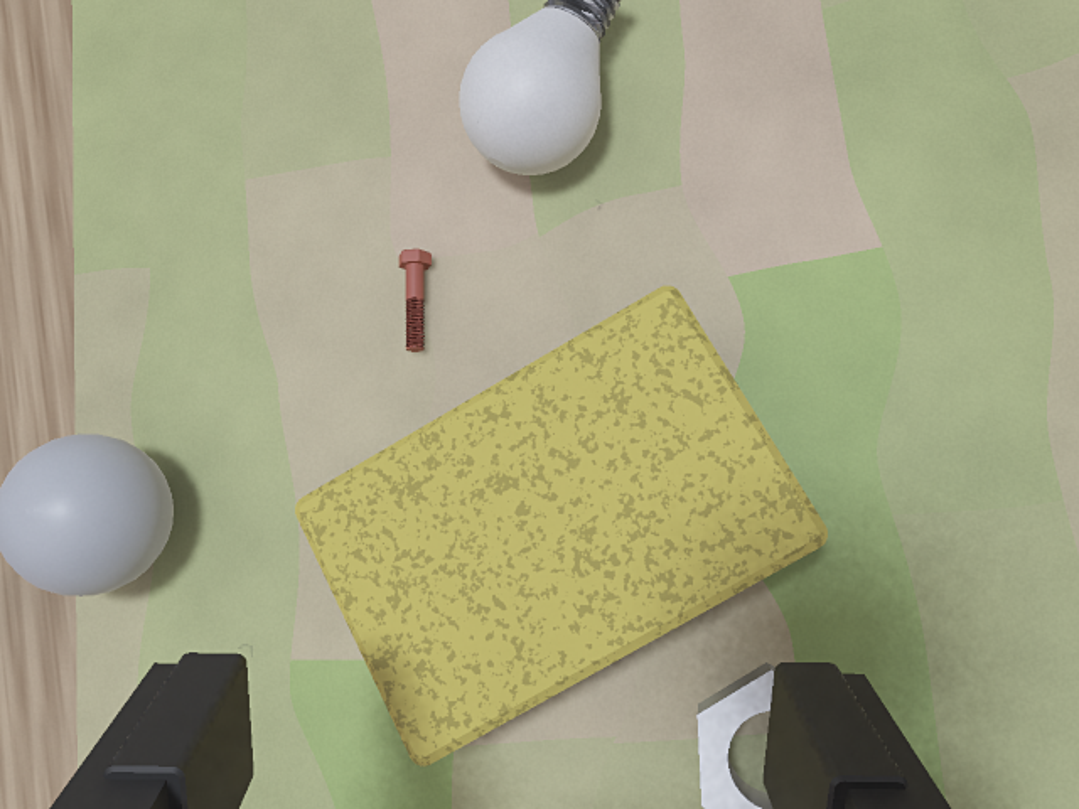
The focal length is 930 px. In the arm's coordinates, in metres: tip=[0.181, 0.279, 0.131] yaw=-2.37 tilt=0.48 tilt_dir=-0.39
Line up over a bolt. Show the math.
Bolt: at (415, 295)
Going straight down, the gripper lands at: (562, 680)
Gap right in the image: about -0.043 m
Gap up in the image: about 0.091 m
Image right, in the arm's axes = (cos(yaw), sin(yaw)) = (cos(-2.37), sin(-2.37)) = (-0.717, -0.697)
Image up, in the arm's axes = (-sin(yaw), cos(yaw)) = (0.697, -0.717)
Move = gap right * image right + gap up * image up = -0.043 * (-0.717, -0.697) + 0.091 * (0.697, -0.717) = (0.094, -0.035) m
Target = tip + move = (0.181, 0.279) + (0.094, -0.035) = (0.275, 0.244) m
Length of the move = sqrt(0.094^2 + (-0.035)^2) = 0.100 m
Already lined up (within 0.02 m)? 0.100 >= 0.02, so no
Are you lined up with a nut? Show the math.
Nut: at (719, 732)
Going straight down, the gripper lands at: (562, 680)
Gap right in the image: about 0.032 m
Gap up in the image: about -0.012 m
Image right, in the arm's axes = (cos(yaw), sin(yaw)) = (cos(-2.37), sin(-2.37)) = (-0.717, -0.697)
Image up, in the arm's axes = (-sin(yaw), cos(yaw)) = (0.697, -0.717)
Move = gap right * image right + gap up * image up = 0.032 * (-0.717, -0.697) + (-0.012) * (0.697, -0.717) = (-0.031, -0.014) m
Target = tip + move = (0.181, 0.279) + (-0.031, -0.014) = (0.150, 0.265) m
Length of the move = sqrt((-0.031)^2 + (-0.014)^2) = 0.034 m
Lined up (within 0.02 m)? 0.034 >= 0.02, so no
